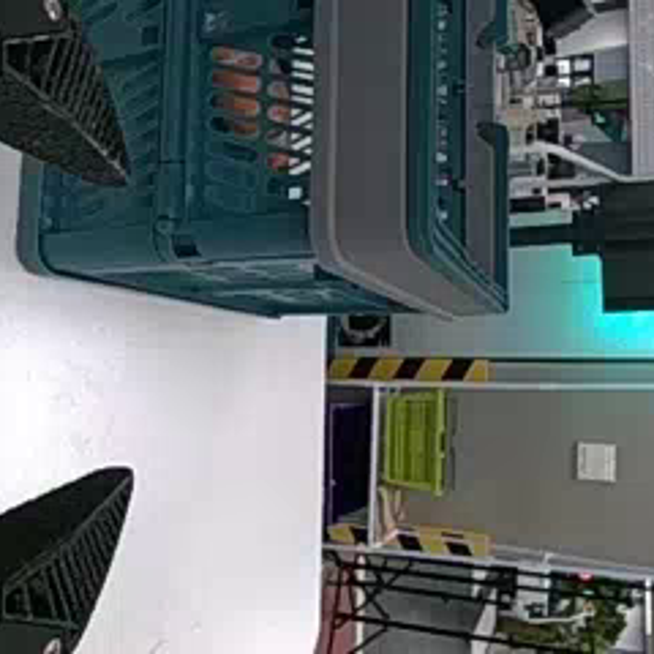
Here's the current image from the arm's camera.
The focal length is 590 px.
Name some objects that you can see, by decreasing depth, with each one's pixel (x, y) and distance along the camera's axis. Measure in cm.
- lime green plastic crate: [418, 434]; 197.2 cm
- teal plastic basket: [216, 99]; 32.4 cm

